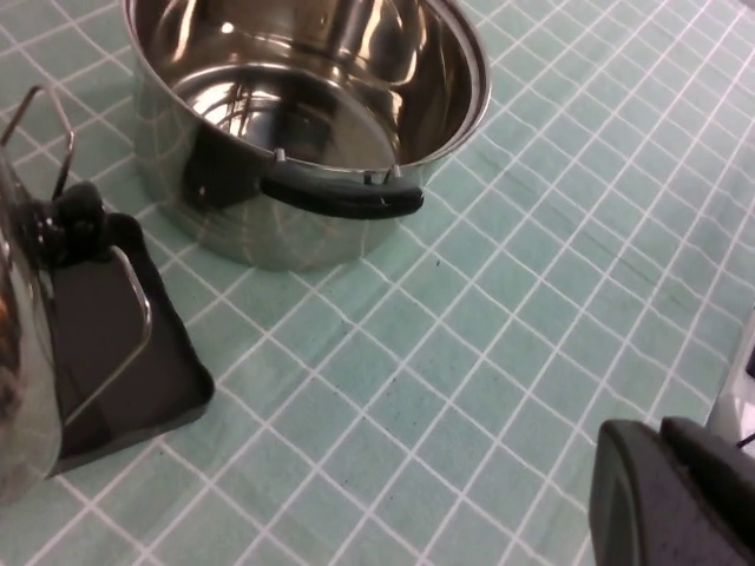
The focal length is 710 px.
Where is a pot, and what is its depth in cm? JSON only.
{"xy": [297, 120], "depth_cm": 56.0}
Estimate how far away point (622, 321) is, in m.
0.575
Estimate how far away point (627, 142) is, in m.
0.702
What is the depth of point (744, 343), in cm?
60.0
